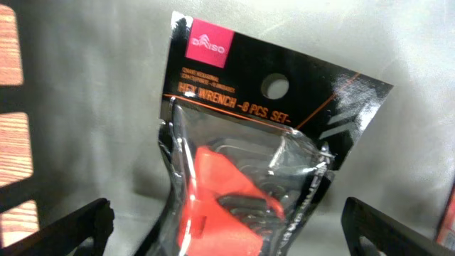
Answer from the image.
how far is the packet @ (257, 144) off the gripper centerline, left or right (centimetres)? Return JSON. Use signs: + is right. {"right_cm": 1.3}
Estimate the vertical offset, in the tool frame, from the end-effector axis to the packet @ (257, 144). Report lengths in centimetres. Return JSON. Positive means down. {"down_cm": -2.3}
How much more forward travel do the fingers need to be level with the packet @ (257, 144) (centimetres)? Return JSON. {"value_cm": 1.4}
